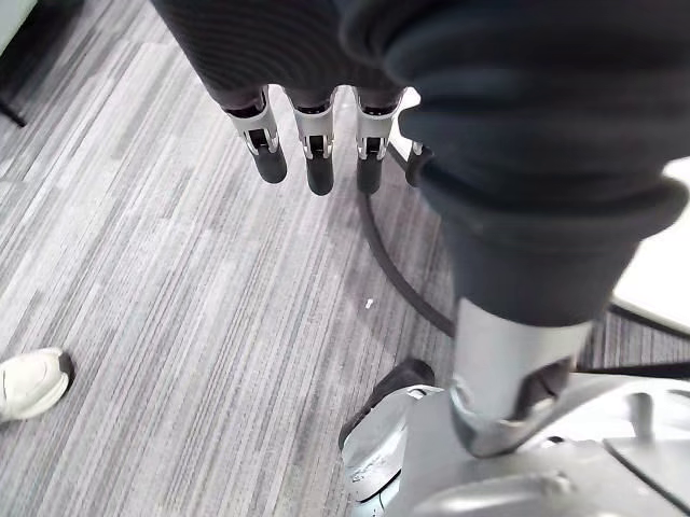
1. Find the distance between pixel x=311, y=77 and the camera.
81 millimetres
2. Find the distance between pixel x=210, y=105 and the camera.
840 millimetres
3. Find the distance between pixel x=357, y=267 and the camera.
653 millimetres
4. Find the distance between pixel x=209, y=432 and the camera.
571 millimetres
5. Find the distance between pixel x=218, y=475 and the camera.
546 millimetres
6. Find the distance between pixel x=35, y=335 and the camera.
662 millimetres
